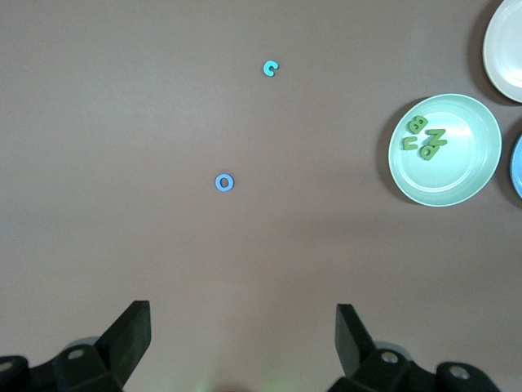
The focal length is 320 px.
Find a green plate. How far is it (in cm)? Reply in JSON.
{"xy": [446, 140], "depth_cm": 56.7}
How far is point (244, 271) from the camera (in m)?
0.631
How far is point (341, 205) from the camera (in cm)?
60.1
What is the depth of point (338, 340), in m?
0.148
